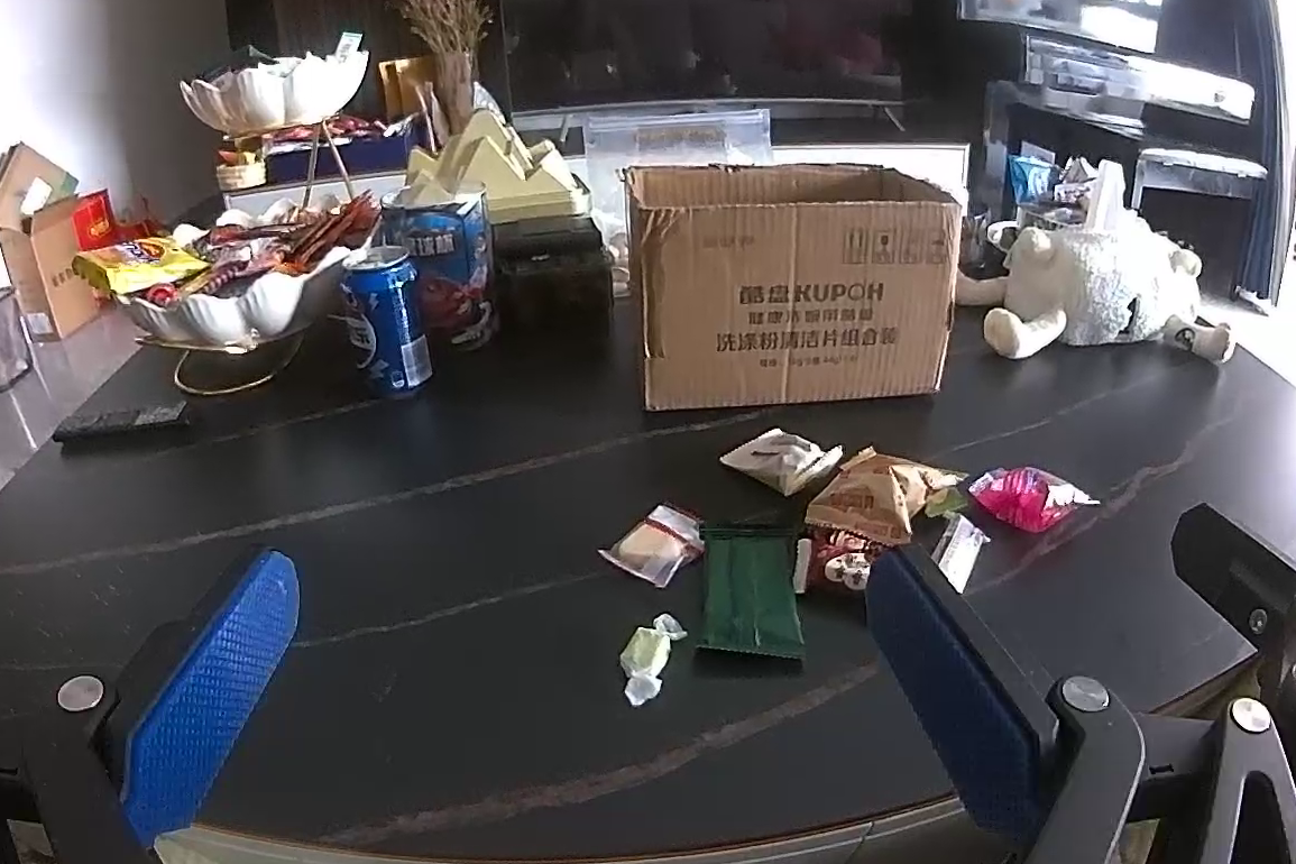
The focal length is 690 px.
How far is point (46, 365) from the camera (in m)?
1.657
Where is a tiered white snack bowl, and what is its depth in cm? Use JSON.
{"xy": [256, 284], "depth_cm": 48.6}
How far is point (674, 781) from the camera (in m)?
0.245
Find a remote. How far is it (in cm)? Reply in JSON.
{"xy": [123, 424], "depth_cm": 50.2}
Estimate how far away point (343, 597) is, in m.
0.349
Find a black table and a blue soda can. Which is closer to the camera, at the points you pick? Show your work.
Black table: pixel (366, 509), depth ≈ 41.9 cm
Blue soda can: pixel (387, 322), depth ≈ 51.1 cm
Comparison: 41.9 < 51.1
Closer to the camera: black table
